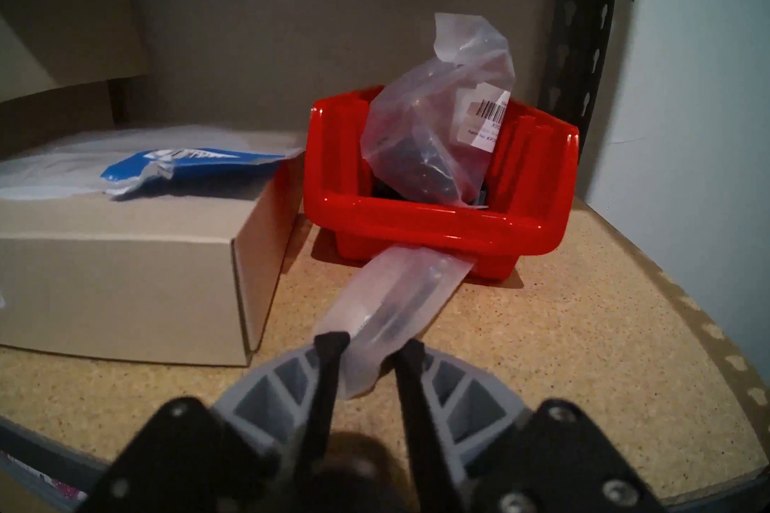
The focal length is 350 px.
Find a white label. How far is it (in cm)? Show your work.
Position in the image: (483, 105)
Edge pixels: (469, 144), (487, 83)
Apparent size = √((487 - 469)² + (144 - 83)²) = 64 px
Real size ≈ 2.9 cm
Distance = focal length · real size / apparent size = 350 · 2.9 / 64 = 15.9 cm
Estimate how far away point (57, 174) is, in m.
0.126
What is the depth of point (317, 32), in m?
0.305
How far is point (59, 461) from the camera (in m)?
0.078
